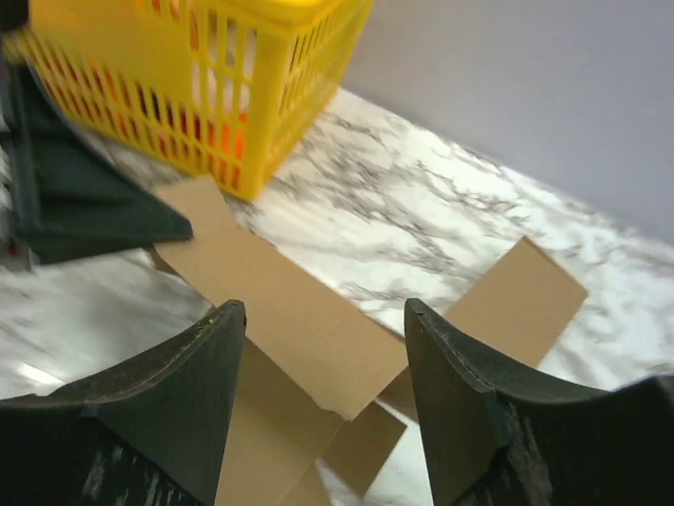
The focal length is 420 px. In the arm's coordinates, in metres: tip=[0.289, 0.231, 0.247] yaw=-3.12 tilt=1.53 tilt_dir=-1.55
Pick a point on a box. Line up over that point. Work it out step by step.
Box: pixel (319, 363)
Going straight down, the gripper lands at: (277, 454)
Offset right in the image ~ 0.010 m
Offset up in the image ~ 0.013 m
Image right, in the arm's axes = (cos(yaw), sin(yaw)) = (cos(-3.12), sin(-3.12)) = (-1.000, -0.022)
Image up, in the arm's axes = (-sin(yaw), cos(yaw)) = (0.022, -1.000)
Move = offset right * image right + offset up * image up = 0.010 * (-1.000, -0.022) + 0.013 * (0.022, -1.000) = (-0.010, -0.013) m
New position = tip + move = (0.289, 0.231) + (-0.010, -0.013) = (0.279, 0.218) m
Length of the move = sqrt((-0.010)**2 + (-0.013)**2) = 0.016 m
Lined up to begin with (within 0.02 m)? 0.016 < 0.02, so yes
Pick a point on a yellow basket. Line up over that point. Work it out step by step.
Yellow basket: pixel (214, 86)
Going straight down, the gripper lands at: (277, 454)
Offset right in the image ~ -0.086 m
Offset up in the image ~ 0.247 m
Image right, in the arm's axes = (cos(yaw), sin(yaw)) = (cos(-3.12), sin(-3.12)) = (-1.000, -0.022)
Image up, in the arm's axes = (-sin(yaw), cos(yaw)) = (0.022, -1.000)
Move = offset right * image right + offset up * image up = -0.086 * (-1.000, -0.022) + 0.247 * (0.022, -1.000) = (0.091, -0.245) m
New position = tip + move = (0.289, 0.231) + (0.091, -0.245) = (0.380, -0.014) m
Length of the move = sqrt(0.091**2 + (-0.245)**2) = 0.261 m
Lined up to begin with (within 0.02 m)? 0.261 >= 0.02, so no
